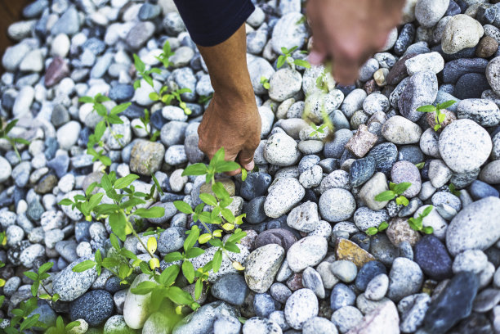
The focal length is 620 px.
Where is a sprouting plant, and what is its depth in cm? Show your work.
Pixel: (103, 126)
Edges: (100, 161), (105, 97)
Apparent size = √((105 − 100)² + (161 − 97)²) = 64 px
Real size ≈ 9.4 cm
Distance from the camera = focal length × real size / apparent size = 620 × 9.4 / 64 = 91.1 cm
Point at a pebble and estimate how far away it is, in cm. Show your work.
Pixel: (263, 267)
Edges: (252, 290), (275, 244)
Apparent size = √((275 − 252)² + (290 − 244)²) = 51 px
Real size ≈ 6.2 cm
Distance from the camera = focal length × real size / apparent size = 620 × 6.2 / 51 = 75.4 cm
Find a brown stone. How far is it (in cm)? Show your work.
Pixel: (352, 253)
Edges: (337, 245), (373, 260)
Apparent size = √((373 − 337)² + (260 − 245)²) = 39 px
Real size ≈ 4.7 cm
Distance from the camera = focal length × real size / apparent size = 620 × 4.7 / 39 = 74.7 cm
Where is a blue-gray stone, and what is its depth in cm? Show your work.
Pixel: (433, 258)
Edges: (421, 238), (445, 277)
Apparent size = √((445 − 421)² + (277 − 238)²) = 46 px
Real size ≈ 5.0 cm
Distance from the camera = focal length × real size / apparent size = 620 × 5.0 / 46 = 67.4 cm
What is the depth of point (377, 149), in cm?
78.0
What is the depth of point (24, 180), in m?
0.982
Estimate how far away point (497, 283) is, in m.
0.640
